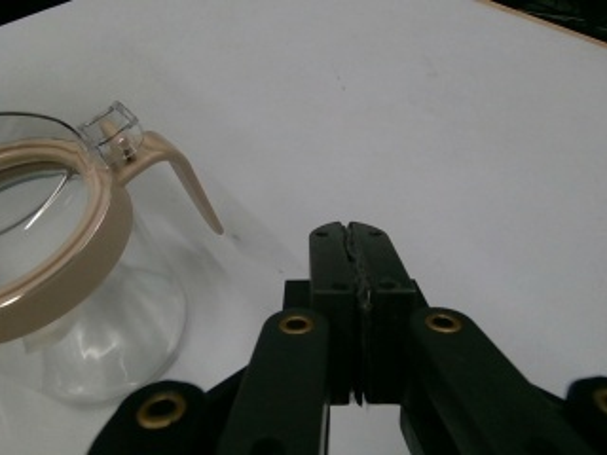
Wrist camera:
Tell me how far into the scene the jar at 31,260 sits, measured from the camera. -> The depth is 5.1 inches.
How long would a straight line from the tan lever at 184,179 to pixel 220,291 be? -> Just about 2.7 inches.
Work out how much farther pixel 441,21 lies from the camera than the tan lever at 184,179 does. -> Depth difference is 7.3 inches.
